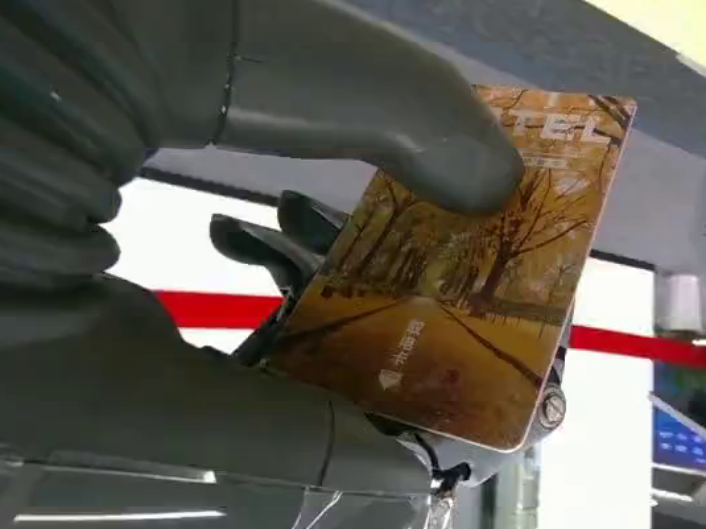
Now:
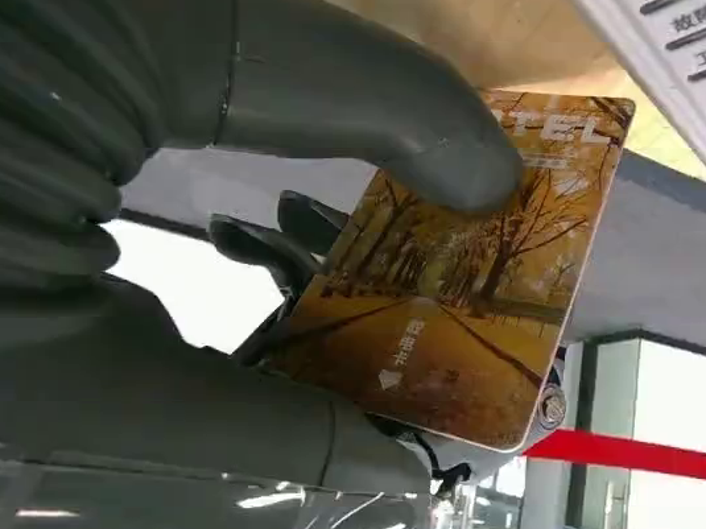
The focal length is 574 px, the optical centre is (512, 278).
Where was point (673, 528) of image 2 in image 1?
[584, 420]
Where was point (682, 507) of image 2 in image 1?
[592, 401]
